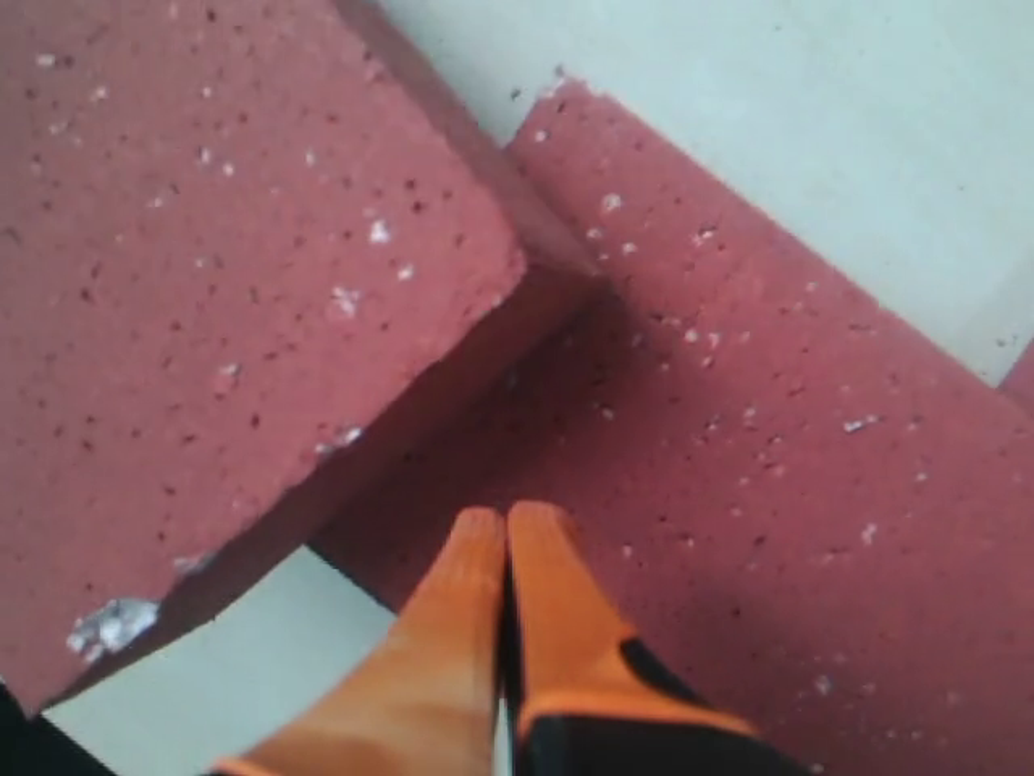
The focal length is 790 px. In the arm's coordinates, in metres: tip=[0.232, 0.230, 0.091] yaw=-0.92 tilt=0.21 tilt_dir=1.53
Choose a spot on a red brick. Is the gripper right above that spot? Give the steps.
Red brick: pixel (819, 558)
Where the gripper would land: (548, 450)
Gap right in the picture ≈ 0.057 m
Gap up in the picture ≈ -0.019 m
Picture right, in the arm's axes = (cos(yaw), sin(yaw)) = (cos(-0.92), sin(-0.92)) = (0.606, -0.796)
Picture up, in the arm's axes = (-sin(yaw), cos(yaw)) = (0.796, 0.606)
Move = gap right · picture right + gap up · picture up = 0.057 · (0.606, -0.796) + (-0.019) · (0.796, 0.606) = (0.019, -0.057) m
New position = tip + move = (0.232, 0.230) + (0.019, -0.057) = (0.251, 0.173) m
Length of the move = √(0.019² + (-0.057)²) = 0.060 m
Lined up (within 0.02 m)? 0.060 ≥ 0.02, so no
